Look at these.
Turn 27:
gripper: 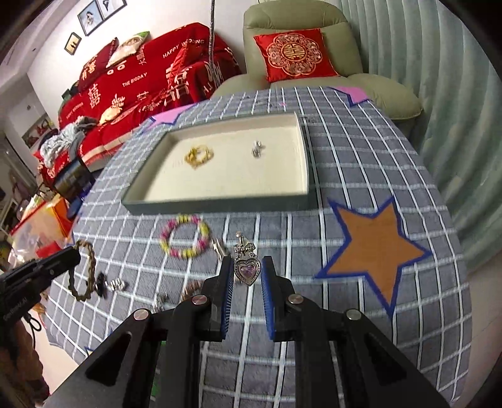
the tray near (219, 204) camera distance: 241 mm.
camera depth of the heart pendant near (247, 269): 125 mm.
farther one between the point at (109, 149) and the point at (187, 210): The point at (109, 149).
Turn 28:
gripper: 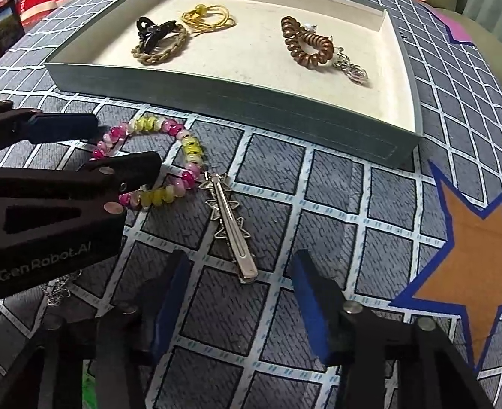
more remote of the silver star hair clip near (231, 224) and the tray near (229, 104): The tray.
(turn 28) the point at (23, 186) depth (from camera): 70 mm.
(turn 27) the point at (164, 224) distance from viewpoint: 272 mm.
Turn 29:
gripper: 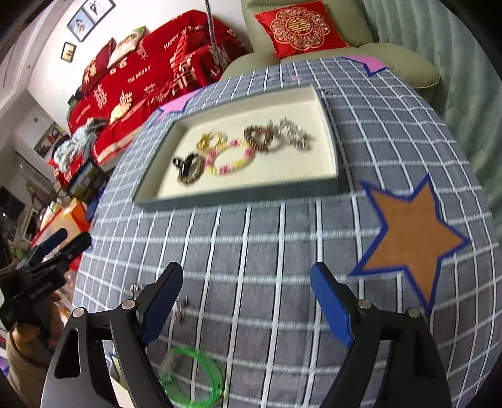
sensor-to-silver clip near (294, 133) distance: 254 mm.
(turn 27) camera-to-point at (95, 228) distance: 311 mm.
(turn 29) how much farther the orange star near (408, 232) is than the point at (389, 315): 83 mm.
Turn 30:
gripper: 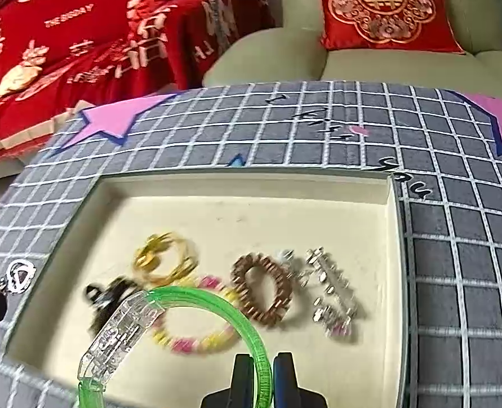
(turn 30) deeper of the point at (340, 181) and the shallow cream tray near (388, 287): The point at (340, 181).
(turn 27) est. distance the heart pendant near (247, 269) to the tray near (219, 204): 131 mm.
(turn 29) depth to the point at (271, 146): 259 mm.
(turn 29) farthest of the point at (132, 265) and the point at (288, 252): The point at (132, 265).
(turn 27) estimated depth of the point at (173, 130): 391 mm.
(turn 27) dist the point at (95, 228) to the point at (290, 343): 400 mm.
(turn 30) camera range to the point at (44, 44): 1474 mm.
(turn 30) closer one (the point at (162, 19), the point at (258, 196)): The point at (258, 196).
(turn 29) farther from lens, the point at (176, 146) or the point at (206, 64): The point at (206, 64).
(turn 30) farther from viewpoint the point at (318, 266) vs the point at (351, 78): The point at (351, 78).
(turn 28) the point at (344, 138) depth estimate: 147 mm.
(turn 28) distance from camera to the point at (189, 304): 120 mm.
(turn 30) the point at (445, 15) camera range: 816 mm.
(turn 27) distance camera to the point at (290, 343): 152 mm.
